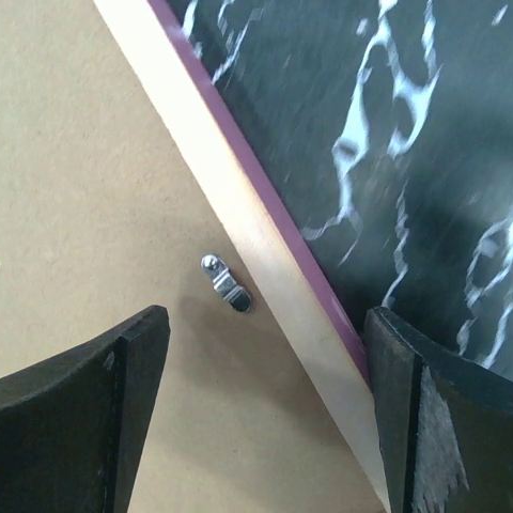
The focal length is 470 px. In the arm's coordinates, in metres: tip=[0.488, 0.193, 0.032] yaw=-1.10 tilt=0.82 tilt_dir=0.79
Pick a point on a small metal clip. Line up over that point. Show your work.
Small metal clip: at (228, 288)
Going straight down, the gripper lands at: (269, 312)
Offset right in the picture ~ -0.018 m
Offset up in the picture ~ 0.007 m
Picture right, in the arm's axes = (cos(yaw), sin(yaw)) = (cos(-1.10), sin(-1.10)) = (0.454, -0.891)
Picture up, in the arm's axes = (-sin(yaw), cos(yaw)) = (0.891, 0.454)
Move = offset right * picture right + offset up * picture up = -0.018 * (0.454, -0.891) + 0.007 * (0.891, 0.454) = (-0.002, 0.019) m
Target = tip + move = (0.488, 0.193) + (-0.002, 0.019) = (0.486, 0.212) m
Distance to move = sqrt((-0.002)**2 + 0.019**2) = 0.019 m
Already lined up (within 0.02 m)? 0.019 < 0.02, so yes
